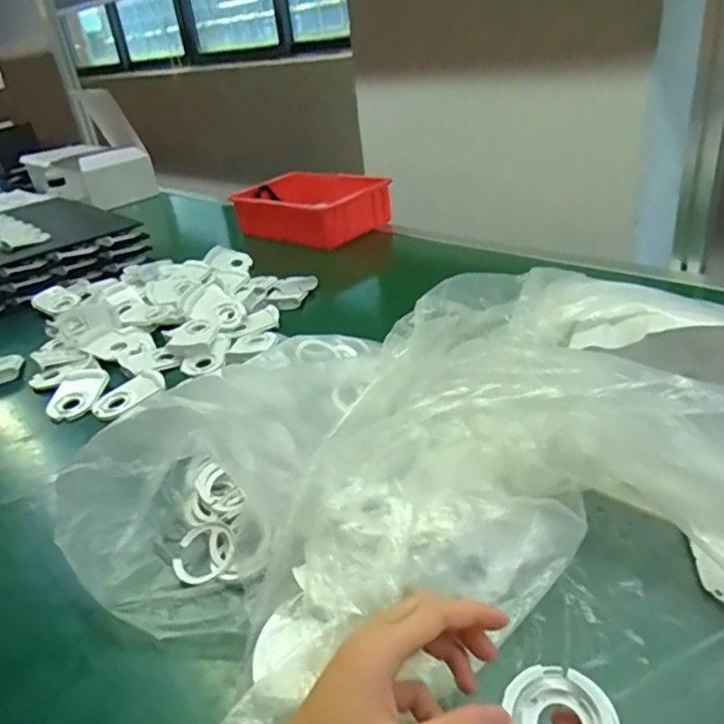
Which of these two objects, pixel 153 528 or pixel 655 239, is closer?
pixel 153 528

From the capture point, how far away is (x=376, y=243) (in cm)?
127.7

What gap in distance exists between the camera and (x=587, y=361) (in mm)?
451

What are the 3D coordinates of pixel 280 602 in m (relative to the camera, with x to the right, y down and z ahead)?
(-0.055, 0.164, 0.413)

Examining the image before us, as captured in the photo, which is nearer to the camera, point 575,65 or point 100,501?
point 100,501

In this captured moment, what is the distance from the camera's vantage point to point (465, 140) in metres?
2.035

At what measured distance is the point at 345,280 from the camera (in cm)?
127.5

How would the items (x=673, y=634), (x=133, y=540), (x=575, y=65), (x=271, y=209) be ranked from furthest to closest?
(x=575, y=65) > (x=271, y=209) > (x=133, y=540) > (x=673, y=634)

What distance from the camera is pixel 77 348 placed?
85.6 centimetres

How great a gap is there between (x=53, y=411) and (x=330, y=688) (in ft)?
1.857

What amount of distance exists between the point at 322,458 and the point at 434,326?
0.643 feet

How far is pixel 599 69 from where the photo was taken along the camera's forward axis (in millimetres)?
2059

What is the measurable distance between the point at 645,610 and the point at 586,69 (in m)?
2.091

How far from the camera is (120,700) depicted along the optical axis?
1.275 ft

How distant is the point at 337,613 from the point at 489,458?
16.3cm

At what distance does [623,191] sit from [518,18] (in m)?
0.683

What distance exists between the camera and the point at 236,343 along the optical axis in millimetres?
837

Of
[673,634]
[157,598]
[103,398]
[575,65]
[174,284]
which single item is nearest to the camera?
[673,634]

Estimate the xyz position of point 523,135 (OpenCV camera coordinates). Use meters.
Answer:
(0.550, -0.772, 2.067)

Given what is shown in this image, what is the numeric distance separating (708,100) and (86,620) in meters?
0.877

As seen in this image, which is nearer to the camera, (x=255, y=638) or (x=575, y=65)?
(x=255, y=638)

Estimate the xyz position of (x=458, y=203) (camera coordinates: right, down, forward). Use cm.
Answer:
(33.1, -54.2, 208.2)

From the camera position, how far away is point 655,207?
4.083ft
